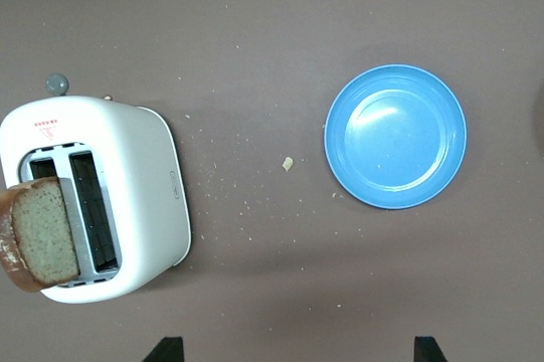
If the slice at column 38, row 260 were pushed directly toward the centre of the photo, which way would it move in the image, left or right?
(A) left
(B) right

B

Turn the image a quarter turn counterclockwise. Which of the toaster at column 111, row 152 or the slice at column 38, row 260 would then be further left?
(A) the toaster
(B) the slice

A

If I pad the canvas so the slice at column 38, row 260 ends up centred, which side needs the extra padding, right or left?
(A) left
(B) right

A

